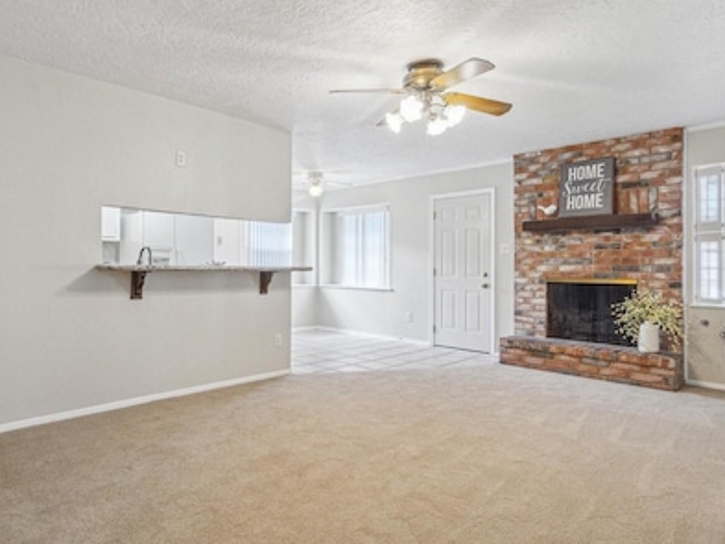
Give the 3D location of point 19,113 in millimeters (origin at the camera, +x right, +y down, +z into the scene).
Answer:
(-2414, -1114, 3337)

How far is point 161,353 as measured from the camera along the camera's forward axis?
14.0 feet

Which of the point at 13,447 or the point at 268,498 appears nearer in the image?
the point at 268,498

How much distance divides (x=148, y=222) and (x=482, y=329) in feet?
15.4

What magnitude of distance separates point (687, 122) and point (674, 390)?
2576 millimetres

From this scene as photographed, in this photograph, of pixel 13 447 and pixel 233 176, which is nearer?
pixel 13 447

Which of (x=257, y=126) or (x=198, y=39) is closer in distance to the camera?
(x=198, y=39)

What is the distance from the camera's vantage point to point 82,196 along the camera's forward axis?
369cm

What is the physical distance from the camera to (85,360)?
12.2ft

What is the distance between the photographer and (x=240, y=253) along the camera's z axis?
198 inches

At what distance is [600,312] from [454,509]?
4.26 m

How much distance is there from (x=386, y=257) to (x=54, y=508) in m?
6.60

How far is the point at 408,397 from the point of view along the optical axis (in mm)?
4626

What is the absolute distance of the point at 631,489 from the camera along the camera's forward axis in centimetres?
283

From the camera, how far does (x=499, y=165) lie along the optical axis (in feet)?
22.8

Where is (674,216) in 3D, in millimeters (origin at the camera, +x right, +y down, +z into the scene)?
(3107, -569, 5515)

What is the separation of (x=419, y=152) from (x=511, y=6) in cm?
352

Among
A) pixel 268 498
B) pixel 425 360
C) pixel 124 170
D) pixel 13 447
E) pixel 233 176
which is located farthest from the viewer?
pixel 425 360

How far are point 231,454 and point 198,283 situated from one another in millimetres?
1929

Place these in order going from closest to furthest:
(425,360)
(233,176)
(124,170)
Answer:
1. (124,170)
2. (233,176)
3. (425,360)

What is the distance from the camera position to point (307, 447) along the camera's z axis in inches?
128

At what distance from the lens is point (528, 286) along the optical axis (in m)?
6.57

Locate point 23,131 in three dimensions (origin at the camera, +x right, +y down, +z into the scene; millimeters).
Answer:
(-2398, -989, 3356)
